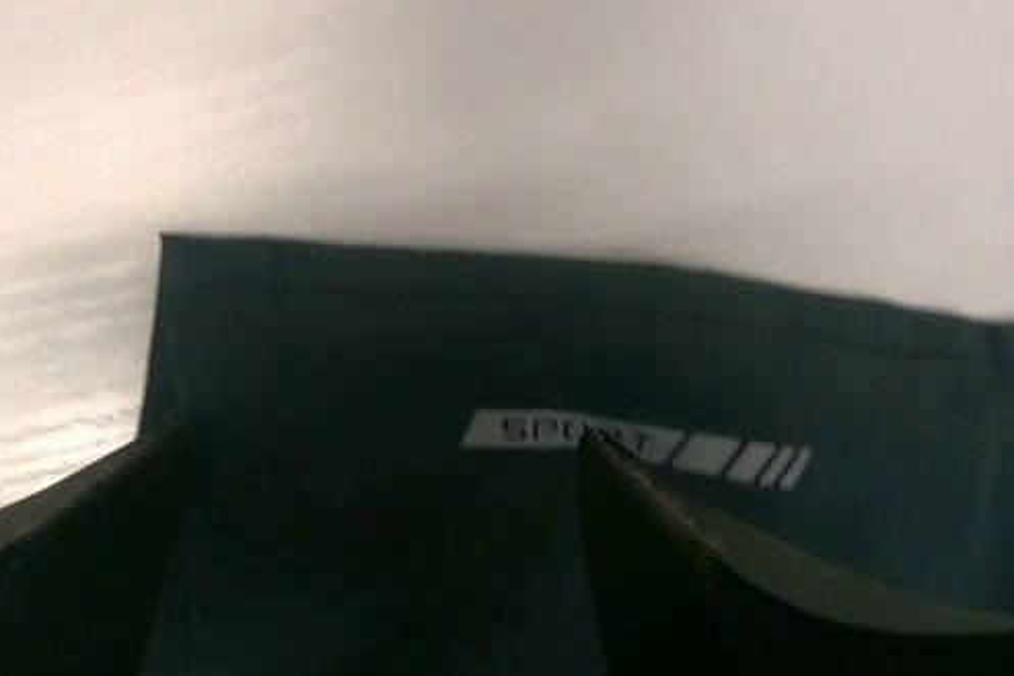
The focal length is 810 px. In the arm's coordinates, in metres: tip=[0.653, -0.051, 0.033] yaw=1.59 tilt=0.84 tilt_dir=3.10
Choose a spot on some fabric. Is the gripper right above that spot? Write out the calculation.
Fabric: pixel (369, 364)
Where the gripper would land: (376, 440)
Offset right in the image ≈ -0.002 m
Offset up in the image ≈ 0.014 m
Image right, in the arm's axes = (cos(yaw), sin(yaw)) = (cos(1.59), sin(1.59)) = (-0.019, 1.000)
Image up, in the arm's axes = (-sin(yaw), cos(yaw)) = (-1.000, -0.019)
Move = offset right × image right + offset up × image up = -0.002 × (-0.019, 1.000) + 0.014 × (-1.000, -0.019) = (-0.014, -0.002) m
New position = tip + move = (0.653, -0.051) + (-0.014, -0.002) = (0.639, -0.053) m
Distance to move = √((-0.014)² + (-0.002)²) = 0.014 m
Lined up (within 0.02 m)? 0.014 < 0.02, so yes
